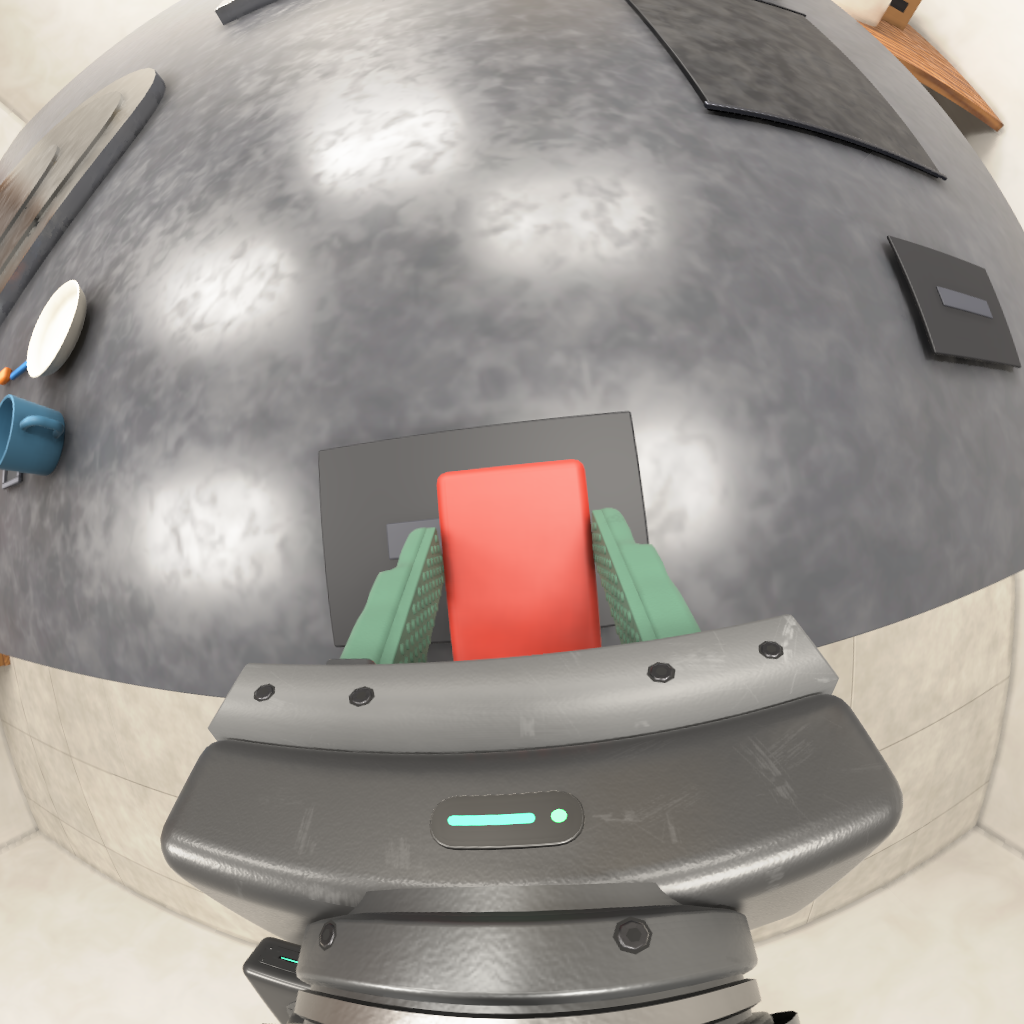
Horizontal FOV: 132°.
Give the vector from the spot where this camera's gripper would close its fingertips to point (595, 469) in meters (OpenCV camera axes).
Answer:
(0.052, -0.039, 0.120)

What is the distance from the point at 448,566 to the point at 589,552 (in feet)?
0.168

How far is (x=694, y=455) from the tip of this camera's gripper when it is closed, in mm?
192

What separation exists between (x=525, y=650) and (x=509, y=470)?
0.216 ft

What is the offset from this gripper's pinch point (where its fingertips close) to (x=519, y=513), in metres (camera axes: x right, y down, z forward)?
(0.001, -0.011, -0.003)

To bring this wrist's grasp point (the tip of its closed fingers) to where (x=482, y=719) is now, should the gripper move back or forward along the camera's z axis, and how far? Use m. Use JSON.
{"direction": "back", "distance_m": 0.101}

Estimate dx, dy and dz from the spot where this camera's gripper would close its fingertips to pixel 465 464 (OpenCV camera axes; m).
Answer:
(-0.032, -0.042, 0.125)

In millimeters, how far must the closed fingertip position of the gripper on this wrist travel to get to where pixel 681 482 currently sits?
180

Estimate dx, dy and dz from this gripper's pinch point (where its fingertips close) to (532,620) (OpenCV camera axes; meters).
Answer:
(0.006, 0.028, -0.006)

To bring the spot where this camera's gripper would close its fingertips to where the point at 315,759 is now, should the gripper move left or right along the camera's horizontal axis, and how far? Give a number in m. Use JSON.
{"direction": "left", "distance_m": 0.031}

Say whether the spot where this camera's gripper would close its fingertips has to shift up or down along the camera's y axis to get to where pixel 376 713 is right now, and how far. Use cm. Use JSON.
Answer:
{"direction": "down", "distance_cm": 2.2}

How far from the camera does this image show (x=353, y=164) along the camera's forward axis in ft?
1.106

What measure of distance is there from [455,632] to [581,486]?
0.070m

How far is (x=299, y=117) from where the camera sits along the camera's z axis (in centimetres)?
35.3

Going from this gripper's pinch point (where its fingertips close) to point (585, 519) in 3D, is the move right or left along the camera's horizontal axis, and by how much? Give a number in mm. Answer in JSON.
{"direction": "right", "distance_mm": 25}

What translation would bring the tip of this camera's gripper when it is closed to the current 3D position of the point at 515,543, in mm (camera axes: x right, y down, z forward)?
(0, 0, -4)

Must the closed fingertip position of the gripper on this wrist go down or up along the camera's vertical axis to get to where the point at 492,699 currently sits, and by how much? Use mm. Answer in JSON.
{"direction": "down", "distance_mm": 19}

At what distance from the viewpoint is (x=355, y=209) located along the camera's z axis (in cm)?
33.1

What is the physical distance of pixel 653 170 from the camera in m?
0.318

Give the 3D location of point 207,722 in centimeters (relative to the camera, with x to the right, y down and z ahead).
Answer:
(-112.4, 77.7, 124.9)
